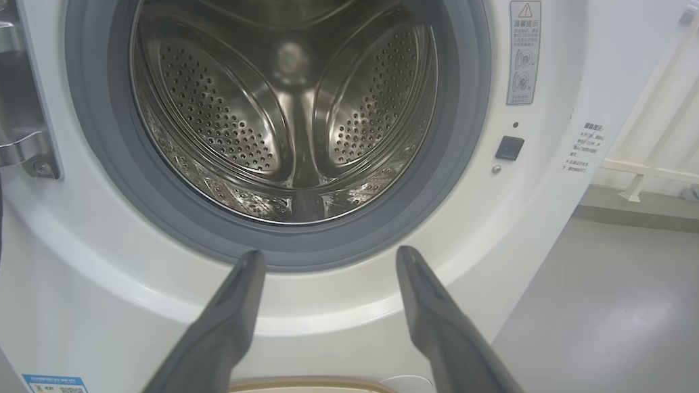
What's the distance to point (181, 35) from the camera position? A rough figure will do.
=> I'd say 21 in.
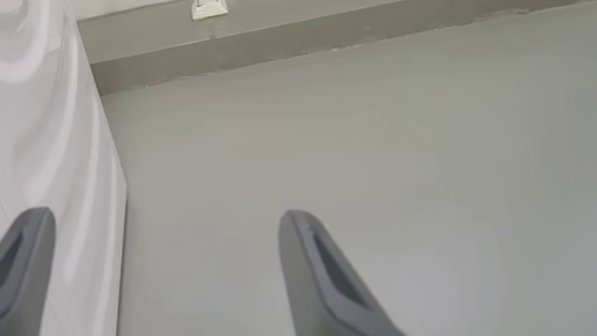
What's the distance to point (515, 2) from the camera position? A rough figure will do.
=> I'd say 47 in.
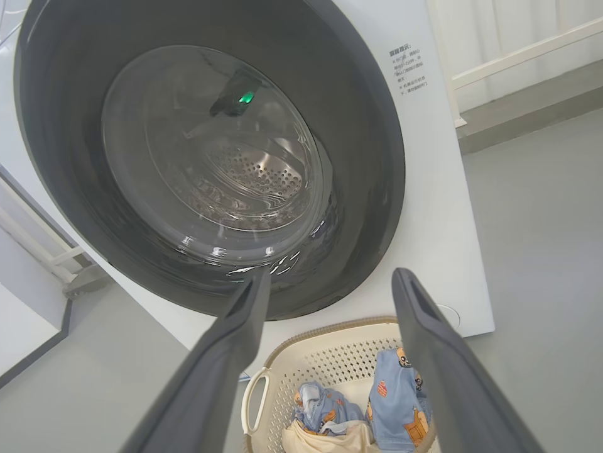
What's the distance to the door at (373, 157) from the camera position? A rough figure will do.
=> I'd say 13 in.
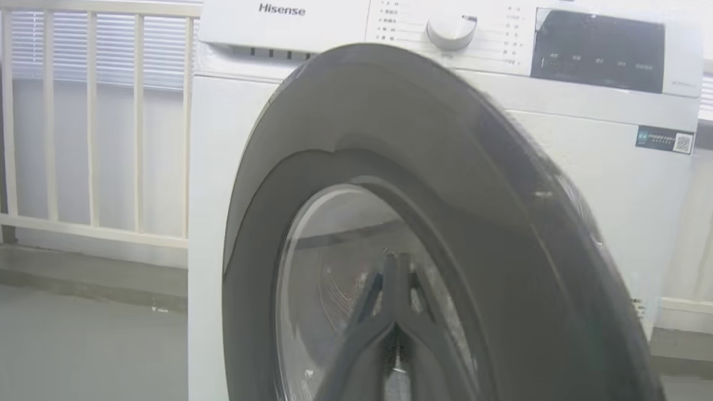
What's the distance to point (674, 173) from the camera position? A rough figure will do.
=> I'd say 15 in.
